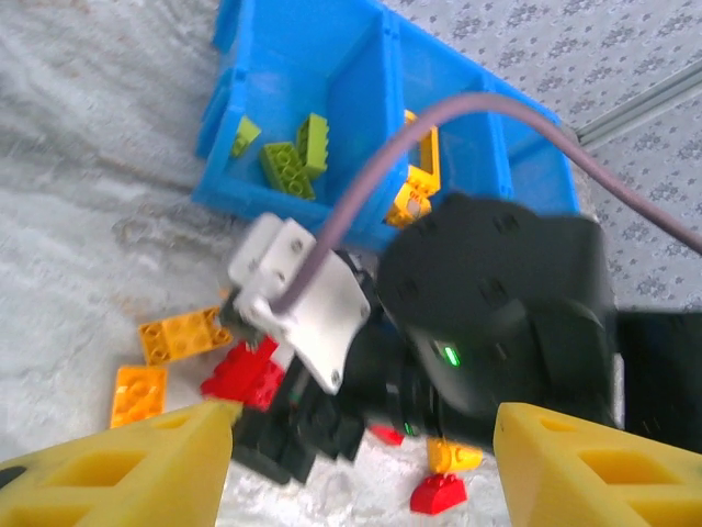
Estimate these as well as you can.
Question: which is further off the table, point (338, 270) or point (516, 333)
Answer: Point (516, 333) is higher.

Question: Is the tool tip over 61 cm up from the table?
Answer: no

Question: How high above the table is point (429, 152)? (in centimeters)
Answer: It's 2.6 cm up.

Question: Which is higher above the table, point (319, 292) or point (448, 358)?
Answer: Point (448, 358) is higher.

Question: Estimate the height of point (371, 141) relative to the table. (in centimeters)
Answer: It's 9.0 cm up.

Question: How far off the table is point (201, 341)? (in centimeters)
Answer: It's 1.9 cm up.

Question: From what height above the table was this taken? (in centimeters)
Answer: The camera is at 35.9 cm.

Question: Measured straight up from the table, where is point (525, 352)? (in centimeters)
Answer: Its height is 27.5 cm.

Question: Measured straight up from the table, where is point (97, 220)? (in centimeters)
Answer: Its height is 0.0 cm.

